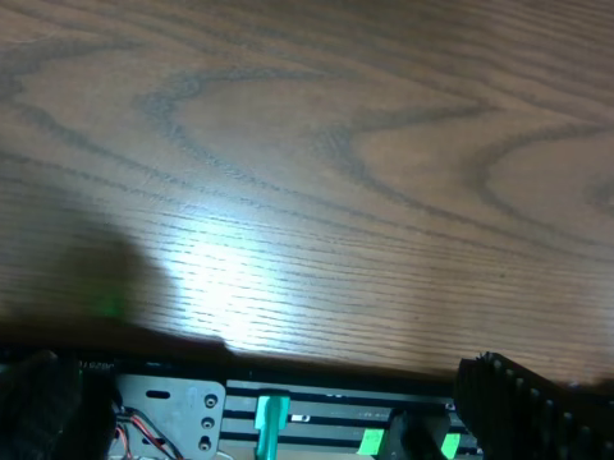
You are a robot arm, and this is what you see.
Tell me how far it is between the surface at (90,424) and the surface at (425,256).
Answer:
25.0 centimeters.
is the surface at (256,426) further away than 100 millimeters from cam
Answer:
Yep.
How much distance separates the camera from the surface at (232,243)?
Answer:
27.1 centimeters.
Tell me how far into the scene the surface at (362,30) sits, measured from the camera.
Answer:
24.3 centimeters.
